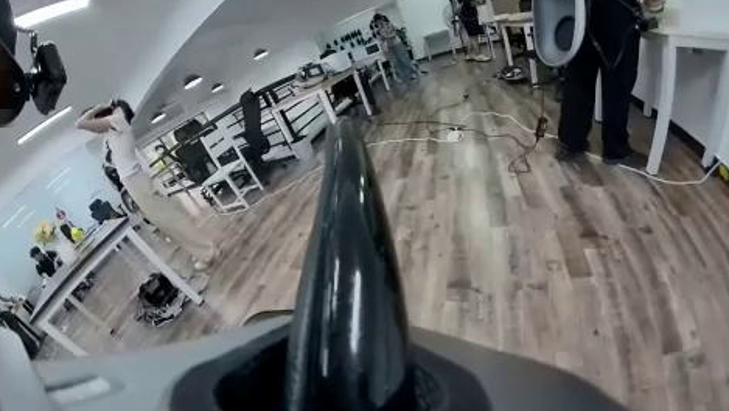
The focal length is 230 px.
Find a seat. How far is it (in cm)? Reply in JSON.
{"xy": [218, 142], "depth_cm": 222.7}
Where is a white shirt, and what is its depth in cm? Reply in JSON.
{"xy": [122, 142], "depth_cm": 126.5}
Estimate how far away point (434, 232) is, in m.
1.17
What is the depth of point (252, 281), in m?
1.44
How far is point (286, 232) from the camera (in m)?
1.75
